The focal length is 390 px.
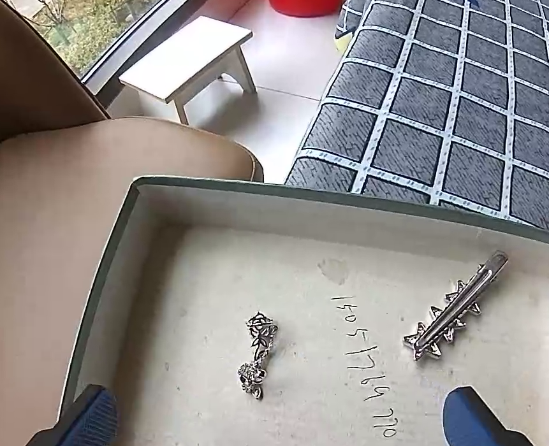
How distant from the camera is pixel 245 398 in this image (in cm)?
14.9

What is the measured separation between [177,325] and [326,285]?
6.8 centimetres

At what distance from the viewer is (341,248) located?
0.177 meters

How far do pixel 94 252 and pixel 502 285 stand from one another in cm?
31.9

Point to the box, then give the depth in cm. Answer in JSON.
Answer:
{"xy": [97, 300], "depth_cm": 14.1}

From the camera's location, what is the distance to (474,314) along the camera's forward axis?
0.157 metres

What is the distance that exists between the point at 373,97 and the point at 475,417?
192 mm

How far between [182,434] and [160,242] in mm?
88

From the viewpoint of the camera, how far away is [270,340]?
157mm

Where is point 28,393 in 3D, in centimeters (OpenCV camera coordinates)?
(-21.7, 14.0, 27.1)

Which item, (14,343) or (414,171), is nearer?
(414,171)

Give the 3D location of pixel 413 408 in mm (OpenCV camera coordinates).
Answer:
(57, 74, 141)

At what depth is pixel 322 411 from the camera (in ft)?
0.472

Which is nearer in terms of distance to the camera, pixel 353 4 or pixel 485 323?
pixel 485 323

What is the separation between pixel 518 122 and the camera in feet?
0.708

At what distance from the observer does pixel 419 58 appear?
245 millimetres

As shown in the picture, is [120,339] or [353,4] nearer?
[120,339]

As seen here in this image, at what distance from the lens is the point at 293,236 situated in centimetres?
18.2
